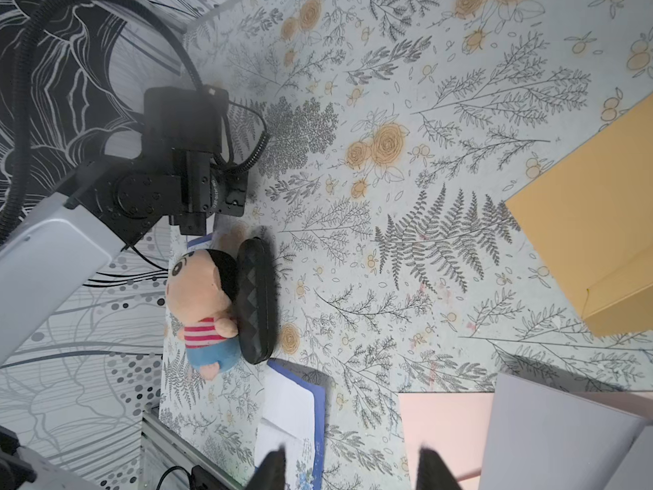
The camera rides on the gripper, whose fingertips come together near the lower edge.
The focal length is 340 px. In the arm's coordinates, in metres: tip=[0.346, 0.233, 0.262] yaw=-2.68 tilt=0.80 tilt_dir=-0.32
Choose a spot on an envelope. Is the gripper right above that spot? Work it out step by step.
Envelope: pixel (443, 418)
Going straight down, the gripper lands at: (521, 357)
Error right in the image ≈ -0.072 m
Error up in the image ≈ -0.061 m
Image right, in the arm's axes = (cos(yaw), sin(yaw)) = (cos(-2.68), sin(-2.68)) = (-0.895, -0.445)
Image up, in the arm's axes = (-sin(yaw), cos(yaw)) = (0.445, -0.895)
Move = error right * image right + error up * image up = -0.072 * (-0.895, -0.445) + (-0.061) * (0.445, -0.895) = (0.037, 0.087) m
Goal = tip + move = (0.346, 0.233) + (0.037, 0.087) = (0.383, 0.320) m
Length of the move = sqrt(0.037^2 + 0.087^2) = 0.095 m
Lined up (within 0.02 m)? 0.095 >= 0.02, so no
